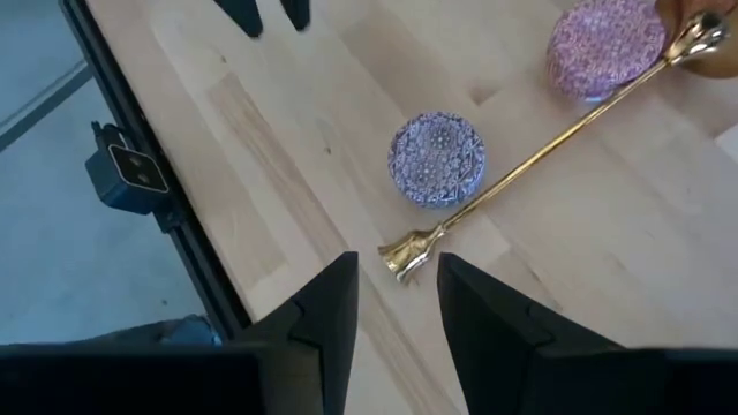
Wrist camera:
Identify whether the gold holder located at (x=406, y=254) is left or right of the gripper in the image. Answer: Right
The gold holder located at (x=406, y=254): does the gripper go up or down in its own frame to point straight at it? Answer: Down
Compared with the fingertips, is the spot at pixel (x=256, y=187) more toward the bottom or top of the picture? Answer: Top
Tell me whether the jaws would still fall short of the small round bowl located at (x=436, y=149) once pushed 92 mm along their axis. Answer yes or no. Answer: Yes
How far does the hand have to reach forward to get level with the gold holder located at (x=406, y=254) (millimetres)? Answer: 123 mm
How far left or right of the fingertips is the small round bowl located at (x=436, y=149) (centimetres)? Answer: Right: 3 cm
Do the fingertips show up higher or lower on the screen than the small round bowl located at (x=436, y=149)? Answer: Lower
